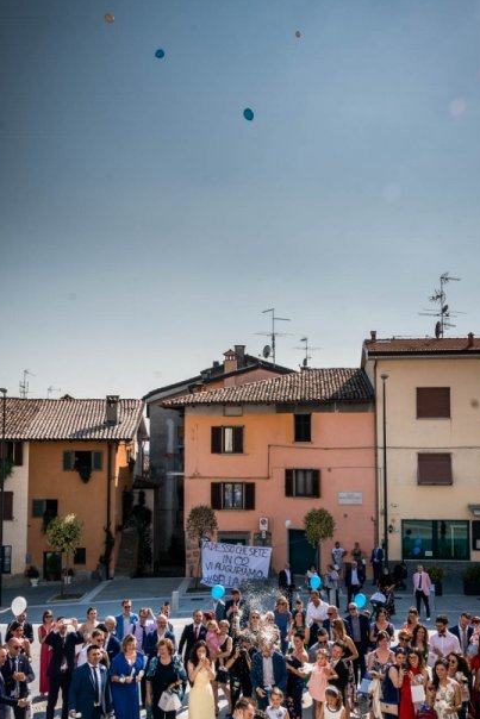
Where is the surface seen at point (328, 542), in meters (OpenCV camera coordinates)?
(3.65, 7.61, 30.00)

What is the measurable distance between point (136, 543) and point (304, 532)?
30.9 feet

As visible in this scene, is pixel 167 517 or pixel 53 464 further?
pixel 167 517

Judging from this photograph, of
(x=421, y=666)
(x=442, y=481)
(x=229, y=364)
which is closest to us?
(x=421, y=666)

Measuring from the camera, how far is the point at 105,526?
34.0 meters

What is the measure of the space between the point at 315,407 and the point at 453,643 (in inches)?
777

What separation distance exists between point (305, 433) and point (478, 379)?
7.45 meters

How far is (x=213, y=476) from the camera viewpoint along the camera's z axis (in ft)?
104

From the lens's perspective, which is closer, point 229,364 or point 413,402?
point 413,402

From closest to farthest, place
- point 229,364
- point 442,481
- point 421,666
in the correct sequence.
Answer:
point 421,666, point 442,481, point 229,364

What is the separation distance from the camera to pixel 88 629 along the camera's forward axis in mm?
11639

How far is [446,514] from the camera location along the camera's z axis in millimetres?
29226

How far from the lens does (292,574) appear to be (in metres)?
29.8

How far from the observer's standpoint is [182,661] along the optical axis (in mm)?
11428

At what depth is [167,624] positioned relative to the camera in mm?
11730

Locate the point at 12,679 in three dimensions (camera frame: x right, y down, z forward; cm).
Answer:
(-312, 440, 985)

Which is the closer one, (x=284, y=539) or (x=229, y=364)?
(x=284, y=539)

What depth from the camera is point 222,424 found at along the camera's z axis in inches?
1258

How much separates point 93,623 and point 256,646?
2930 mm

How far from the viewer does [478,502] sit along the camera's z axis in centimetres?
2919

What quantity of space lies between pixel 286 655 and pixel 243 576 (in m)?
10.1

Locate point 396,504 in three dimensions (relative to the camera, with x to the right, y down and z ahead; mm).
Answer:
(6357, 5930, 29568)

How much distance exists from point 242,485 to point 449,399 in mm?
9463
